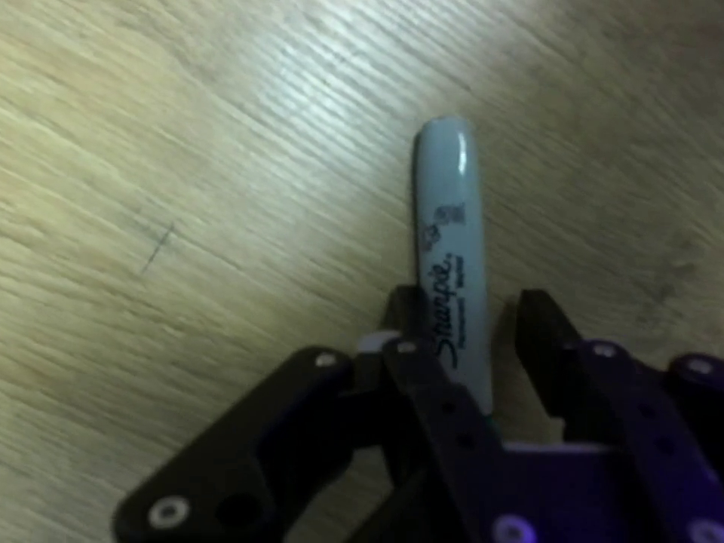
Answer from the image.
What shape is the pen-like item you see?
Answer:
A long, slim cylinder
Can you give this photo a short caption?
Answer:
Sharpie between gripper fingers
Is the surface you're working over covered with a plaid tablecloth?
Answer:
No, it's a bare surface with a wood grain look.
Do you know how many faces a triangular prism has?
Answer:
Five
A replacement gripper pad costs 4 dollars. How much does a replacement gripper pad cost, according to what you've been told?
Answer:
A replacement gripper pad costs 4 dollars.
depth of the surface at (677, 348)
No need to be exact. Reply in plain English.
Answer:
Relative to the camera, the surface at (677, 348) sits at a depth of 19 centimeters.
